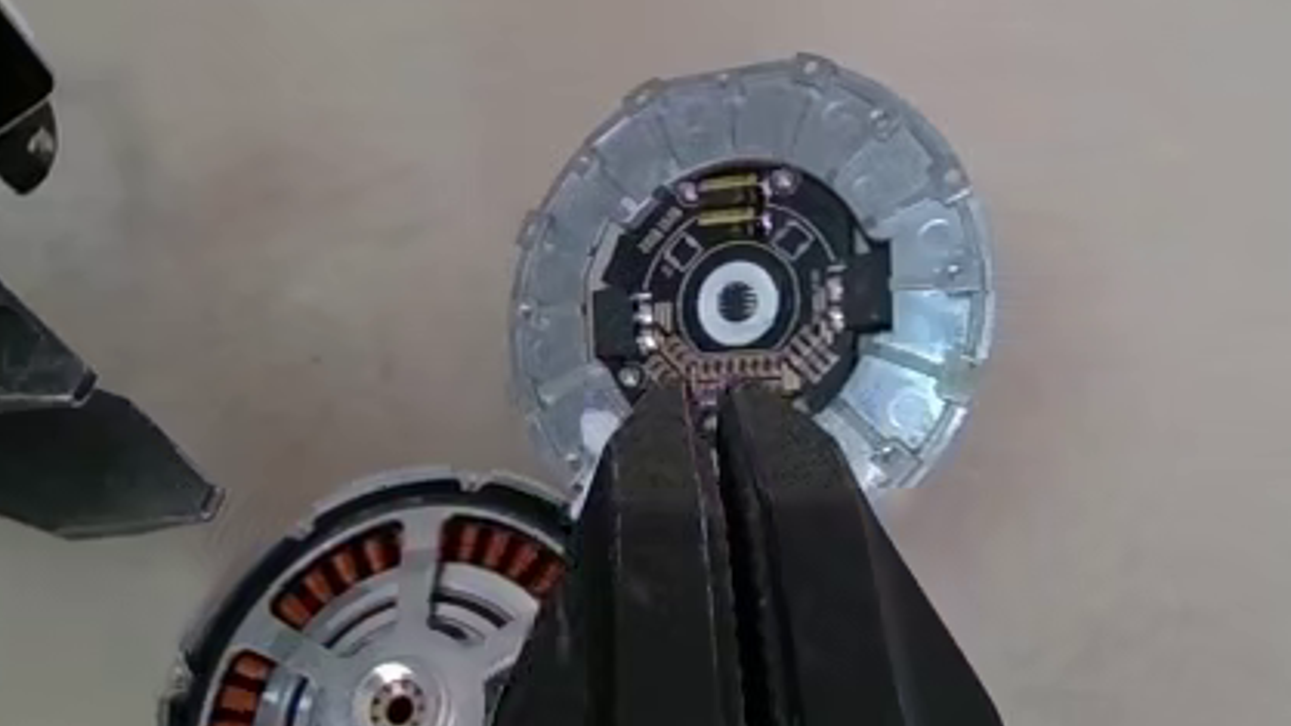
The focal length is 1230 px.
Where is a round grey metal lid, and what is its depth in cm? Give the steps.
Location: (773, 227)
Edge pixels: (521, 264), (990, 279)
Size in pixels = √((990 - 521)² + (279 - 264)²) = 469 px
Physical size ≈ 8.7 cm
Distance = focal length × physical size / size in pixels = 1230 × 8.7 / 469 = 22.8 cm
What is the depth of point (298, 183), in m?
0.331
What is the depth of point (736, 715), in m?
0.066
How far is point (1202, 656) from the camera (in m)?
0.209
